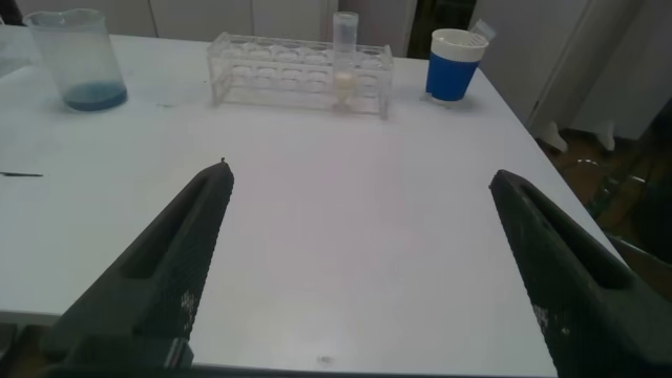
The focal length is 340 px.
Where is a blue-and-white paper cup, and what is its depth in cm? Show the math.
Position in the image: (458, 45)
Endpoints: (452, 100), (460, 30)
Span in pixels = √((460 − 452)² + (100 − 30)²) = 70 px
True span ≈ 10.0 cm
Depth = focal length × true span / span in pixels = 340 × 10.0 / 70 = 48.6 cm
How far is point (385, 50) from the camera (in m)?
0.477
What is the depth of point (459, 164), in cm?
39.8
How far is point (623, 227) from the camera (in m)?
1.268
